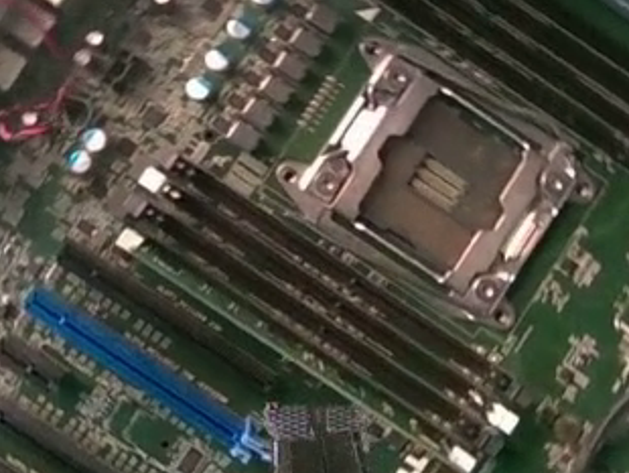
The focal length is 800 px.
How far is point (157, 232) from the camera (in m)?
0.291
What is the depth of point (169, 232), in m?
0.290
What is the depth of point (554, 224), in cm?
29.8
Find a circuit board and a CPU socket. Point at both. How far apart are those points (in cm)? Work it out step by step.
Circuit board: pixel (147, 281), depth ≈ 29.2 cm
CPU socket: pixel (453, 183), depth ≈ 29.6 cm
Difference across the image ≈ 11.8 cm
Depth difference = 29.6 - 29.2 = 0.4 cm
Total distance = √(difference across the image² + depth difference²) = √(11.8² + 0.4²) = 11.8 cm
